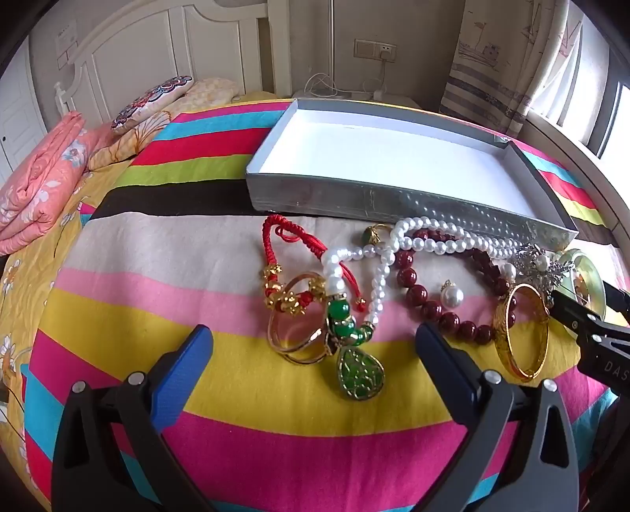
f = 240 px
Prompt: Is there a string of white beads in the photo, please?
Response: Yes, a string of white, pearl-like beads lies among the jewellery.

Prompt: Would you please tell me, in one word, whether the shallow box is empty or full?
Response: Empty

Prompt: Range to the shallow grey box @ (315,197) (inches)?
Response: 5.8 inches.

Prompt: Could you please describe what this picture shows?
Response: Robot gripper fingers reach toward a pile of jewellery beside a shallow box on a brightly striped cloth, with a white headboard and bedding in the background.

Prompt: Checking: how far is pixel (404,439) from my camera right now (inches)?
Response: 3.2 inches.

